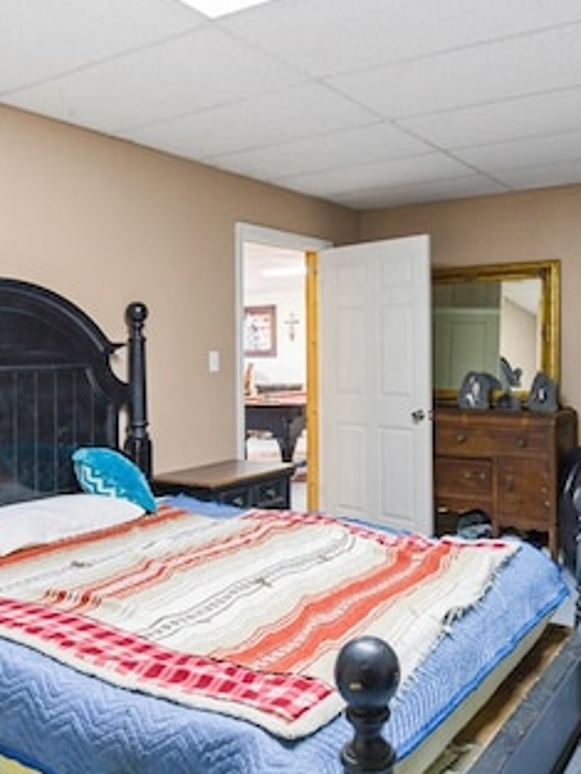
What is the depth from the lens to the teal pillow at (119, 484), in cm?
337.7
